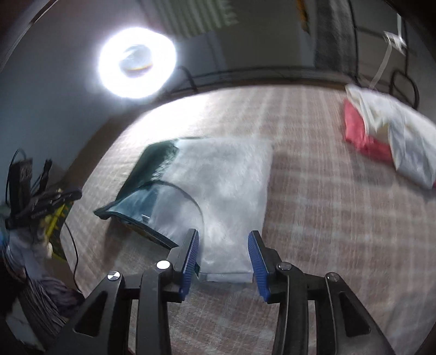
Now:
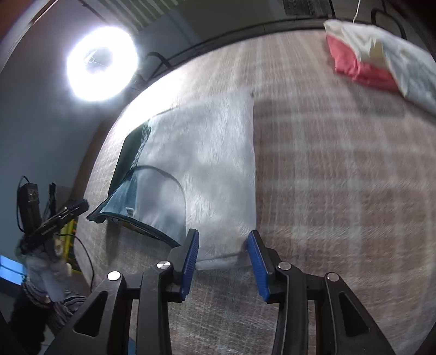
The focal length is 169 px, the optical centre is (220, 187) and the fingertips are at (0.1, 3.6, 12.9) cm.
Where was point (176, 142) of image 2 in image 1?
[201, 170]
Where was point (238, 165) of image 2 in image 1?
[253, 204]
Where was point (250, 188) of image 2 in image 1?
[259, 225]
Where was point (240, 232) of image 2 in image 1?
[247, 257]
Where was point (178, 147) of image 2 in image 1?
[202, 175]
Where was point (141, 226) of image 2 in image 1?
[156, 235]
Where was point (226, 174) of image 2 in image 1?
[242, 210]
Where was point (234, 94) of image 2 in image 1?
[258, 143]
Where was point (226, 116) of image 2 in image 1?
[249, 161]
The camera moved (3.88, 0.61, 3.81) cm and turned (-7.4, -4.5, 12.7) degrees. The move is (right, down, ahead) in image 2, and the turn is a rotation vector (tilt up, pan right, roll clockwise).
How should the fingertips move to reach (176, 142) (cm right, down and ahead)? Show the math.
Same point in image 1: (201, 170)
Lens distortion: too large to triangulate
Estimated depth ~ 19.5 cm
Right of the camera ~ -5.3 cm
Down from the camera ~ -5.5 cm
Offset = (right, down, depth) - fingertips = (-5.3, -5.5, 19.5) - (0.1, 3.6, 12.9) = (-5.4, -9.1, 6.6) cm
If I closed now, would that point be between the fingertips? no
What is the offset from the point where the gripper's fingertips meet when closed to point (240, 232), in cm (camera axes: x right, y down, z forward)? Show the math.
Same point in image 1: (247, 257)
Lens distortion: too large to triangulate
Estimated depth ~ 13.1 cm
Right of the camera = (x - centre x) * depth / focal length = (240 - 220) * 13.1 / 169 = 1.6 cm
Down from the camera = (y - centre y) * depth / focal length = (232 - 187) * 13.1 / 169 = 3.5 cm
Offset = (right, down, depth) - fingertips = (1.6, 3.5, 13.1) - (0.1, 3.6, 12.9) = (1.5, -0.1, 0.2) cm
If I closed now, would that point be between the fingertips? yes
